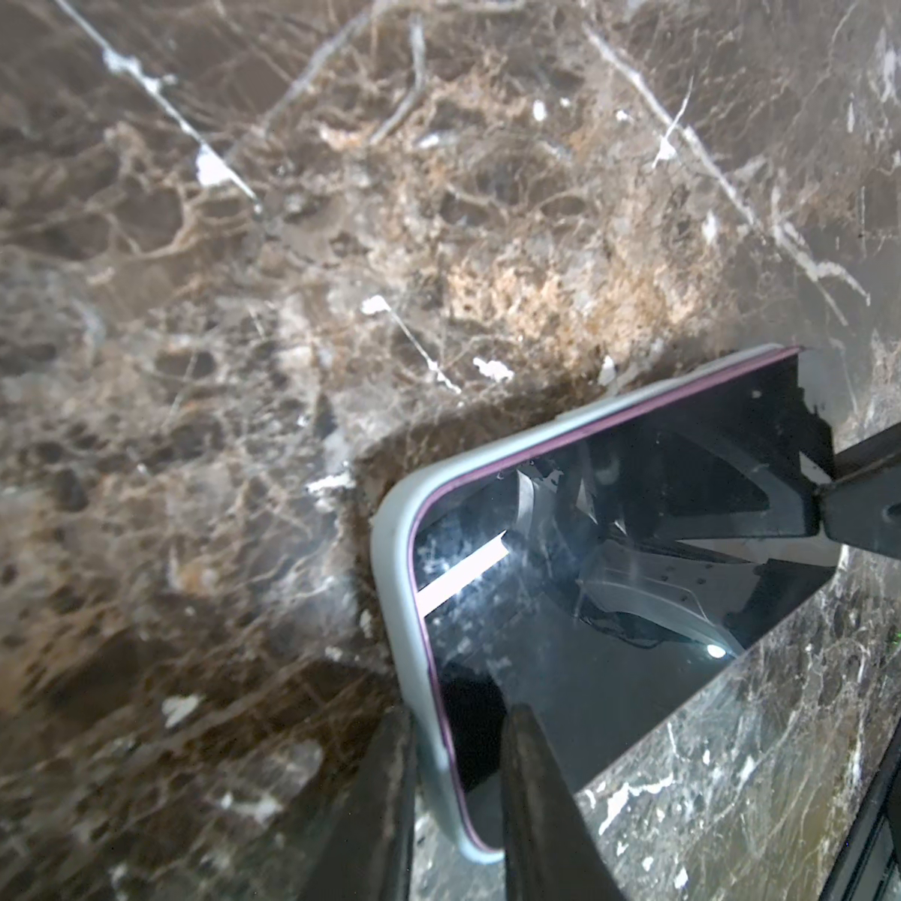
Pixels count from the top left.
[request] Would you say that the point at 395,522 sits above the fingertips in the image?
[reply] yes
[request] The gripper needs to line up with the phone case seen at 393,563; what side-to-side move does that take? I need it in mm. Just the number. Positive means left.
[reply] +10
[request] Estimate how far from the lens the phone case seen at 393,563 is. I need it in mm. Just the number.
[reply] 86
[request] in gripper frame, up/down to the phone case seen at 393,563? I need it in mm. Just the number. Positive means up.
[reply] +33
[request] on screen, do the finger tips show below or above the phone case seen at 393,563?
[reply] below
